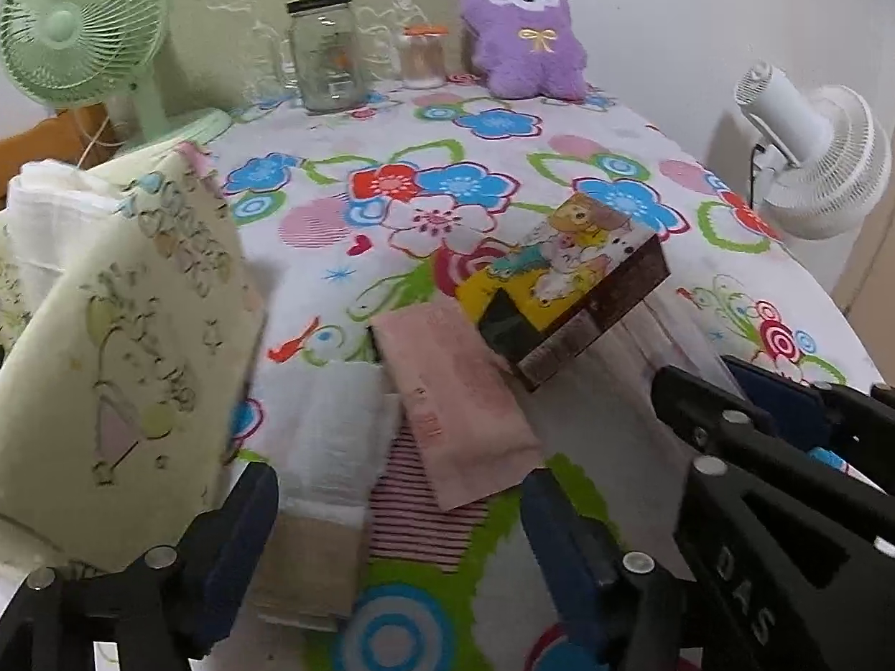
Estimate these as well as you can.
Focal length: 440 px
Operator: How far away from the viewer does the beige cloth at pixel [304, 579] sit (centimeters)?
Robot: Around 11.8 cm
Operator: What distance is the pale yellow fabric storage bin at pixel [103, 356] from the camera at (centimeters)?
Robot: Around 9.0 cm
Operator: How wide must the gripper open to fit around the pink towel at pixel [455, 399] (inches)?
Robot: Around 1.6 in
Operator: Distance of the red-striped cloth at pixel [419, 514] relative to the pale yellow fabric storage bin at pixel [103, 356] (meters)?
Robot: Around 0.106 m
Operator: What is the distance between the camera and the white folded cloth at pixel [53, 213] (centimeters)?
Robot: Around 12.7 cm
